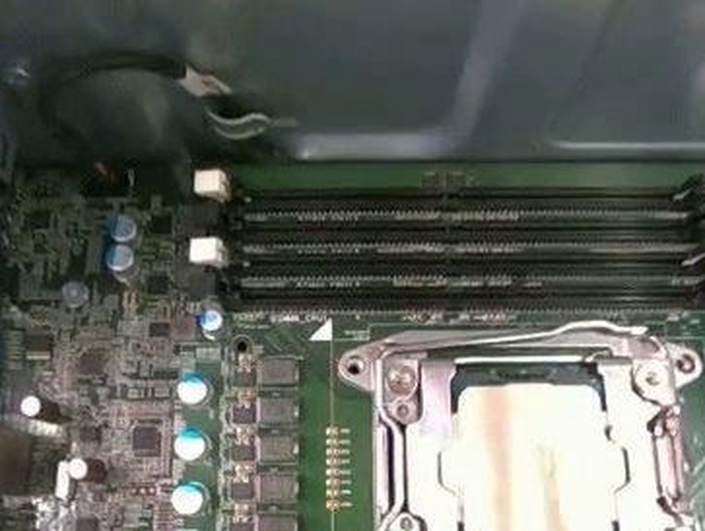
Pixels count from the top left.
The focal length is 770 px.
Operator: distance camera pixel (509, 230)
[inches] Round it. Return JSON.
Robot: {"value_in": 9}
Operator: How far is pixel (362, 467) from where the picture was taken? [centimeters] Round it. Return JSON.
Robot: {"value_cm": 21}
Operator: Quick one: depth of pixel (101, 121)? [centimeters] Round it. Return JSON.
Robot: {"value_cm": 21}
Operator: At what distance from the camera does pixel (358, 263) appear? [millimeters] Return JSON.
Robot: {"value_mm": 226}
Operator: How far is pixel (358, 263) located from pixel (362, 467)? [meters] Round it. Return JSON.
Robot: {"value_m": 0.06}
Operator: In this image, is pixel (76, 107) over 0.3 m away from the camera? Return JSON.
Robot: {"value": false}
